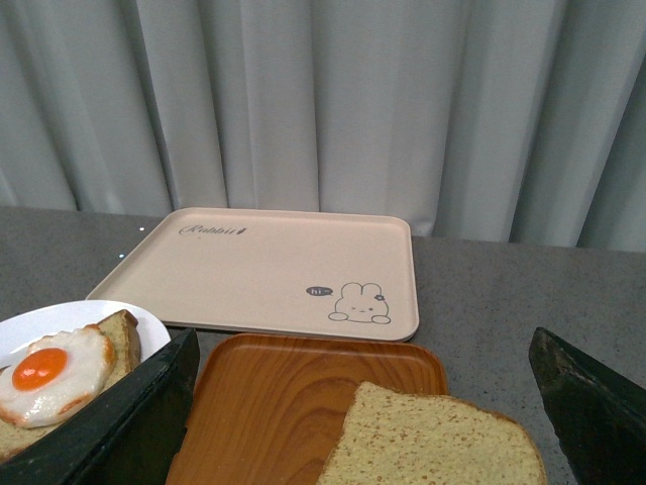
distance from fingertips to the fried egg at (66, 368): 33.4 cm.
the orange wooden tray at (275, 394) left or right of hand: Left.
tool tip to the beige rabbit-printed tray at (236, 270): 43.8 cm.
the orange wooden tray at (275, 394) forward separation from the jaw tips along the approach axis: 16.7 cm.
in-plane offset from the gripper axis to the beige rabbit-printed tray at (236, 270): Left 12.2 cm, down 21.7 cm.
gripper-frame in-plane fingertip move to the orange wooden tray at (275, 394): Left 5.2 cm, down 22.2 cm.
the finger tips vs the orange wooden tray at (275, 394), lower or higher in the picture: Higher.
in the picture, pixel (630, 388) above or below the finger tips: Below.
